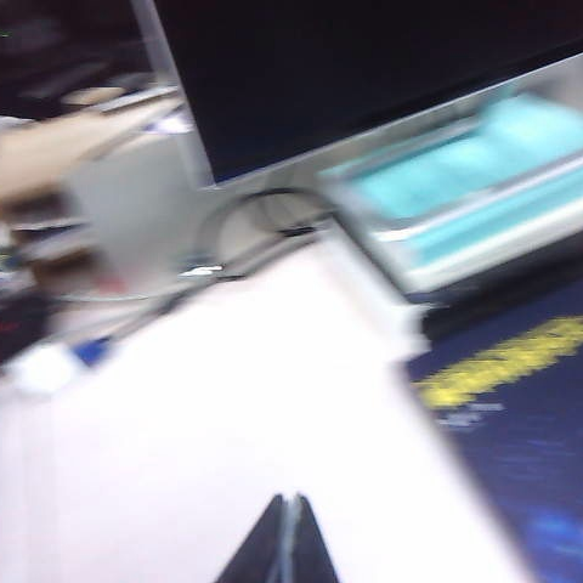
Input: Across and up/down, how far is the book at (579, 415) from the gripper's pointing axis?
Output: right by 7.0 inches; down by 7.5 inches
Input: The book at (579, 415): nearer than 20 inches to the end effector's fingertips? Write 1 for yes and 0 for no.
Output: 1
